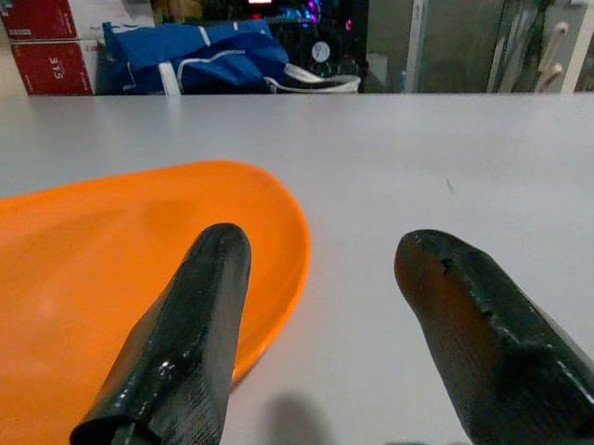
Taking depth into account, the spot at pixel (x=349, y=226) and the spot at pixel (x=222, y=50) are 635 millimeters apart.
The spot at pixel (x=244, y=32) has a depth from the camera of 738 millimeters.
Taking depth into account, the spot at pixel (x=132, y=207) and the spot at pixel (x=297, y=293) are 142 millimeters apart.
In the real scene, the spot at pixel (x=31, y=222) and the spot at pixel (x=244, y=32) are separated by 638 millimeters, point to point.
